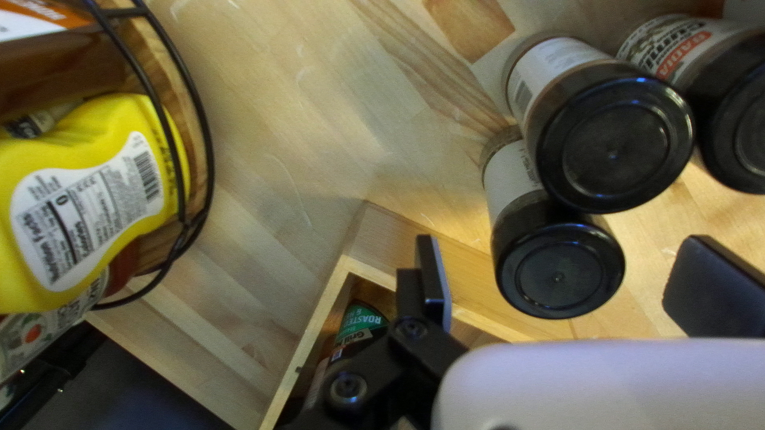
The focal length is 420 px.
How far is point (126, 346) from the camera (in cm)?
38.2
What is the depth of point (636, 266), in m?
0.265
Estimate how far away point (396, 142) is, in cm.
24.7
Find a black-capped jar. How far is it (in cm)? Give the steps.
Pixel: (604, 118)
Endpoints: (550, 193), (626, 61)
Span in pixels = √((626 − 550)² + (193 − 61)²) = 152 px
Real span ≈ 4.5 cm
Depth = focal length × real span ÷ span in pixels = 420 × 4.5 ÷ 152 = 12.4 cm
